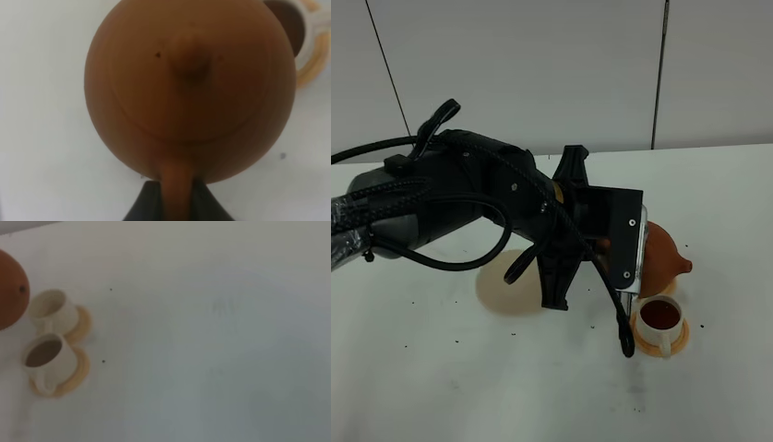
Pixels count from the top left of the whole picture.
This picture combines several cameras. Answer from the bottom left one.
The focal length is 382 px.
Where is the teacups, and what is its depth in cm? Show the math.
Location: (48, 357)
Opposite edges: (33, 340), (64, 381)
Apparent size = √((64 − 33)² + (381 − 340)²) = 51 px
True size ≈ 6.4 cm
Depth = focal length × true size ÷ apparent size = 382 × 6.4 ÷ 51 = 47.9 cm
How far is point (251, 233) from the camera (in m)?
0.60
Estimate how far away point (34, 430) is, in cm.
45.5
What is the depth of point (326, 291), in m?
0.51
